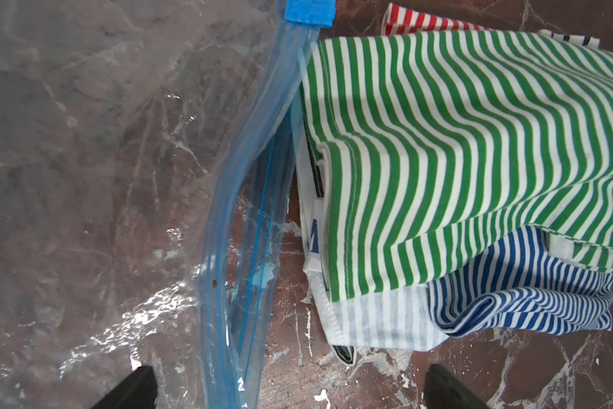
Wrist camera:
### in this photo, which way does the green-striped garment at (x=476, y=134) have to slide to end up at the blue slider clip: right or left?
left

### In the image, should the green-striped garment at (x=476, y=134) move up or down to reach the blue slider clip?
up

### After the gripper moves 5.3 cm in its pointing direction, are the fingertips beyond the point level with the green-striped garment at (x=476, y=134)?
no

